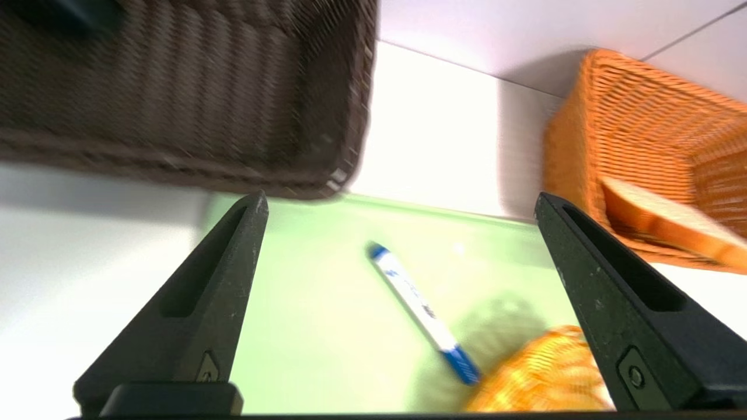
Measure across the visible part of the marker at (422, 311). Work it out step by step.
Actual span ≈ 15.2 cm
Opposite edges: (373, 244), (475, 383)
Span in the image = √((475 - 373)² + (383 - 244)²) = 172 px
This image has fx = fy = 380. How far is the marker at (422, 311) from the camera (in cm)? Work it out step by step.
Distance from the camera = focal length · actual span / span in the image = 380 · 15.2 / 172 = 33.6 cm
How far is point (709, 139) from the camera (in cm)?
46.3
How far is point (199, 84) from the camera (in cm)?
31.1
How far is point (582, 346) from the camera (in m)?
0.34
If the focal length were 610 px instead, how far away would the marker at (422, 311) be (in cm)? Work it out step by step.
Distance from the camera = focal length · actual span / span in the image = 610 · 15.2 / 172 = 53.9 cm
